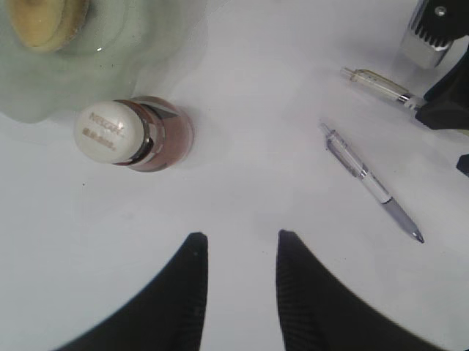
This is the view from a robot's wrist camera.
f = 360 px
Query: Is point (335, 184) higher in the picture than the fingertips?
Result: yes
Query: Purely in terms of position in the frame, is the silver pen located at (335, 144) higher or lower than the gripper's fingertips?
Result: higher
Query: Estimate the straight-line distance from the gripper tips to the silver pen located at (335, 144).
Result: 9.5in
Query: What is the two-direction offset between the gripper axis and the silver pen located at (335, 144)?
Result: 3.6in right and 1.2in down
